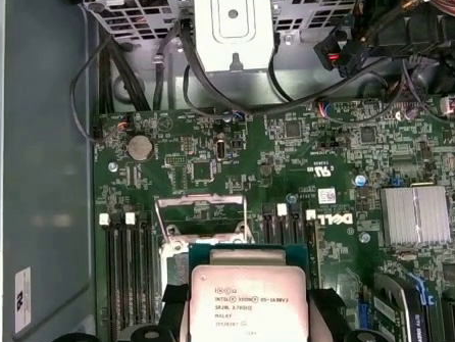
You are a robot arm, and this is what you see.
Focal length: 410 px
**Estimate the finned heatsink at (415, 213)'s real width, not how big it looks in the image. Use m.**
0.048 meters

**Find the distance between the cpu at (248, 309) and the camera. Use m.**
0.141 meters

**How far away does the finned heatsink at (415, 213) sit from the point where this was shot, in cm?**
29.9 centimeters

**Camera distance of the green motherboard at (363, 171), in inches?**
12.4 inches

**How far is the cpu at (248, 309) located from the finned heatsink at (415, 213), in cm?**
21.4 centimeters

